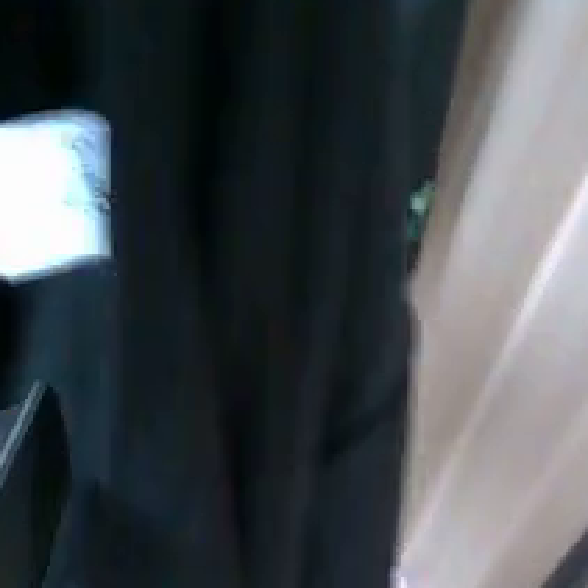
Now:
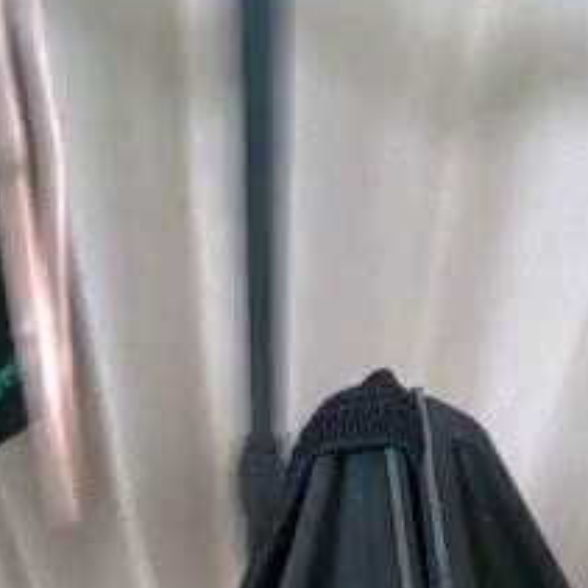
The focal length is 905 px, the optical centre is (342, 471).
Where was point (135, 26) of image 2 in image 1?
out of view
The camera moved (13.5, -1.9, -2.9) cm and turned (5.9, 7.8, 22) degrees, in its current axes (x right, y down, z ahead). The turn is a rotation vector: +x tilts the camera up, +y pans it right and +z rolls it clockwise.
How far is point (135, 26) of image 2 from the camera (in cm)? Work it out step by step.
Same point in image 1: out of view, so can't triangulate
Estimated depth ≈ 58.2 cm
